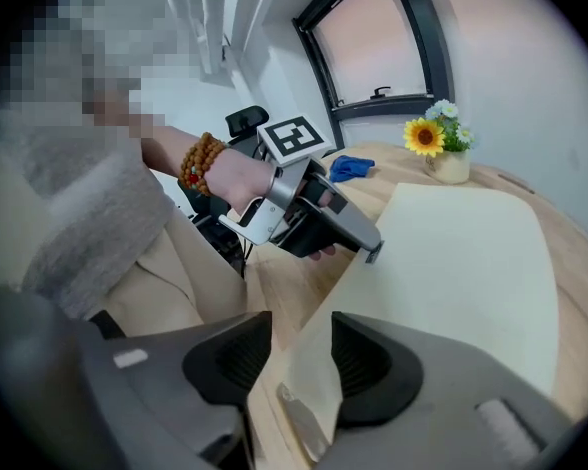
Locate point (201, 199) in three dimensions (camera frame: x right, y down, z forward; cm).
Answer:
(-100.7, -38.7, 149.1)

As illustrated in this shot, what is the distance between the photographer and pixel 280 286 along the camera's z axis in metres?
0.243

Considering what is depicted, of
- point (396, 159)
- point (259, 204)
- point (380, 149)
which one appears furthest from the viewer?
point (380, 149)

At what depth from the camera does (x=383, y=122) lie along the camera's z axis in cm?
75.3

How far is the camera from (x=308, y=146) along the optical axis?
0.146 m

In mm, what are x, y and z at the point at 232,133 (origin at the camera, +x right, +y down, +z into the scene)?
(-430, -699, 897)

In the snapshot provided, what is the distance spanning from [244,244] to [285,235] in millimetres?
208

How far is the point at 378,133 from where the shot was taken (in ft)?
2.776

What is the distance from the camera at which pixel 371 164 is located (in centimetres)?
38.0

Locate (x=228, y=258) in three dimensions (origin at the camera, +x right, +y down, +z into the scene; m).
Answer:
(-0.669, 0.237, 1.467)

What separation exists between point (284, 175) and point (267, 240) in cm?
7.1

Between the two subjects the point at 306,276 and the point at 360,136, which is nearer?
the point at 306,276

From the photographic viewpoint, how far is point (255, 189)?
6.52 inches

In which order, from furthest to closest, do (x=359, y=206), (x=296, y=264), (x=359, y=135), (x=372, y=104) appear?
1. (x=359, y=135)
2. (x=372, y=104)
3. (x=359, y=206)
4. (x=296, y=264)

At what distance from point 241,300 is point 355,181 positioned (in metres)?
0.411

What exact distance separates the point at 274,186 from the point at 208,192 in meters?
0.100

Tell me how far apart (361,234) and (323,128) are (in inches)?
52.82

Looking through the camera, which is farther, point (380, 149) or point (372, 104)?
point (372, 104)

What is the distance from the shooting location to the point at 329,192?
15.8cm

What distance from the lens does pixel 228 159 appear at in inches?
6.34

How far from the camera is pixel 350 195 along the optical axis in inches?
14.13

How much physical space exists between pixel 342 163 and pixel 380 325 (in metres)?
0.449
